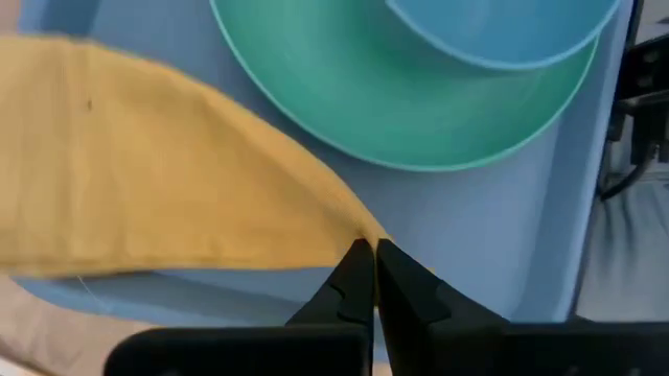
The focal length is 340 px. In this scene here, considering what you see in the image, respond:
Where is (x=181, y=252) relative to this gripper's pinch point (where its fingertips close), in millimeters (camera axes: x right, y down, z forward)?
(-94, 13, 71)

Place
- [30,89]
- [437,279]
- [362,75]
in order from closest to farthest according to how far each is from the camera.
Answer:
1. [437,279]
2. [30,89]
3. [362,75]

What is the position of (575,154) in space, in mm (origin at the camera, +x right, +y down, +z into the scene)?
(169, -27, 237)

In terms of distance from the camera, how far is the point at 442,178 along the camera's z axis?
231mm

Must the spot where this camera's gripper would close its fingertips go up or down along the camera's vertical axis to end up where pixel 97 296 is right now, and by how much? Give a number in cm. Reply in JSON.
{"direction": "down", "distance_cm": 3.3}

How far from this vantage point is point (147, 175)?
0.554ft

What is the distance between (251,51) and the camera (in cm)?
17.9

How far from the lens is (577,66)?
0.214 metres

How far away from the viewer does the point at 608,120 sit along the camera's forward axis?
242 mm

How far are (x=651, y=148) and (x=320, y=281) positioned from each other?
0.812 ft

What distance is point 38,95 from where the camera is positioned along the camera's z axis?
6.30 inches

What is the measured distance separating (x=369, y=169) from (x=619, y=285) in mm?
223

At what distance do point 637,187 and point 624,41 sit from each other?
0.357 ft

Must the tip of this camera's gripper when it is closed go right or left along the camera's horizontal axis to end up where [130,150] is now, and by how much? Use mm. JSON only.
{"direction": "left", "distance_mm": 113}

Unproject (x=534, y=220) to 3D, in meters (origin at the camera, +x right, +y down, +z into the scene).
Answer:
(0.143, 0.021, 0.244)

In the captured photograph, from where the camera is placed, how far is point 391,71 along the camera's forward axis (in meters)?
0.214

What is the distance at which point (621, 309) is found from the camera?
26.3 centimetres

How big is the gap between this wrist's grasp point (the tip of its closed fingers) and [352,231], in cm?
1.0

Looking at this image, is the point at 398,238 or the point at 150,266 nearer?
the point at 150,266

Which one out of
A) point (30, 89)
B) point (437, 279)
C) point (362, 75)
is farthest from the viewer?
point (362, 75)

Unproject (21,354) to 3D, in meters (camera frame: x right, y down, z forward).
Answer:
(-0.171, 0.088, 0.182)

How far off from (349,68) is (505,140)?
0.348 ft

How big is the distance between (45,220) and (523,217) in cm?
28.8

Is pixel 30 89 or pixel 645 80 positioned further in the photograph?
pixel 645 80

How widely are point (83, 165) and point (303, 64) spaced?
0.129 metres

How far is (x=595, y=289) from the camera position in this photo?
257 millimetres

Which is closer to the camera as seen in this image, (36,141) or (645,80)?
(36,141)
